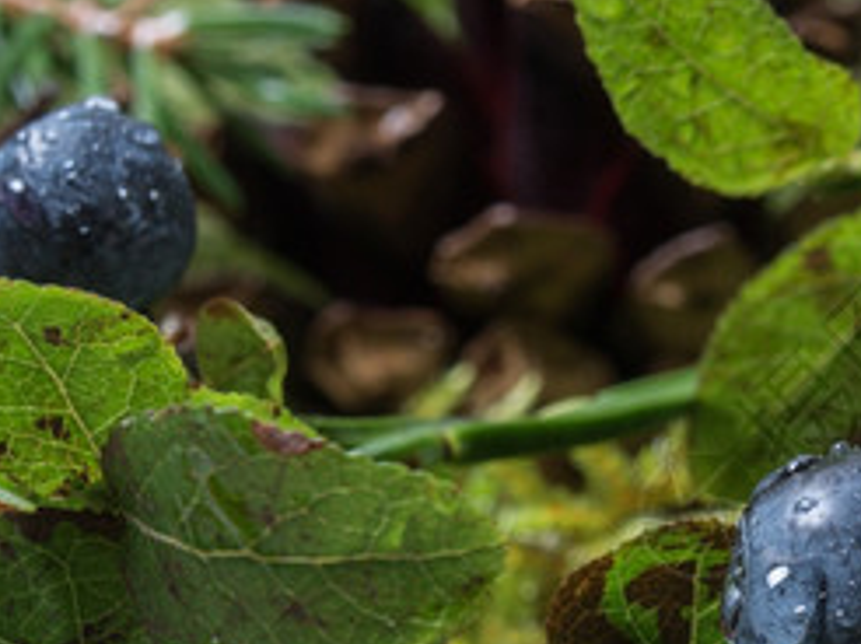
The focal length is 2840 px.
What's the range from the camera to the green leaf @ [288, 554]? 8.5 cm.
